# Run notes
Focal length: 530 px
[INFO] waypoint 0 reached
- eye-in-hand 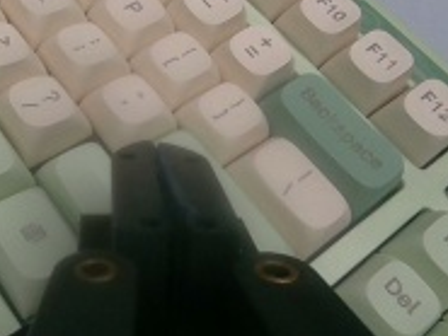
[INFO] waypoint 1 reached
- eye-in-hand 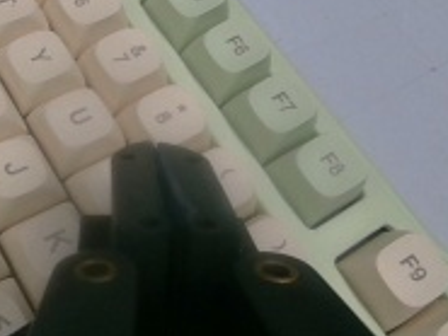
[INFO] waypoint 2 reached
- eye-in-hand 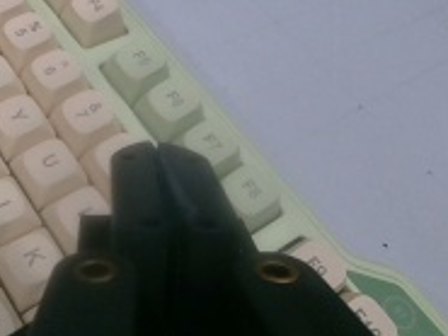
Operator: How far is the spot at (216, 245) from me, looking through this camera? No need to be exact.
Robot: 3 inches
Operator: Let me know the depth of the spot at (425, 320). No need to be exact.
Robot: 6 inches
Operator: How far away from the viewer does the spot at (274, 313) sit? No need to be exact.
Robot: 3 inches
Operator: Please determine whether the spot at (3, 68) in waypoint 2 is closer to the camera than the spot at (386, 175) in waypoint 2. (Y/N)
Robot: Y
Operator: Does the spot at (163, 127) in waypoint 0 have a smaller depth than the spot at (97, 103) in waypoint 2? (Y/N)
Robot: Y
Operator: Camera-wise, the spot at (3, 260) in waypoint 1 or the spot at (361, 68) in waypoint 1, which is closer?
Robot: the spot at (3, 260) in waypoint 1
